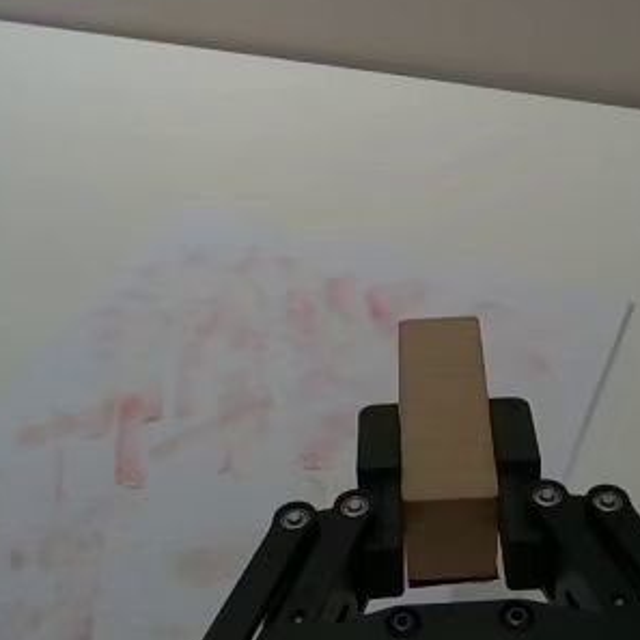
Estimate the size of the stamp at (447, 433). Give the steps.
Physical size ≈ 5.3 cm
Edges: (443, 317), (454, 580)
Size in the image = √((454 - 443)² + (580 - 317)²) = 263 px
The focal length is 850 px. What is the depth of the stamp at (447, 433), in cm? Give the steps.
Depth = focal length × physical size / size in the image = 850 × 5.3 / 263 = 17.1 cm
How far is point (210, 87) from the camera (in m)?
0.503
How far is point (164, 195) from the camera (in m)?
0.409
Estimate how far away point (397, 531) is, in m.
0.148
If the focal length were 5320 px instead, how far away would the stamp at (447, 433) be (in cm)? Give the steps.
Depth = focal length × physical size / size in the image = 5320 × 5.3 / 263 = 107.2 cm
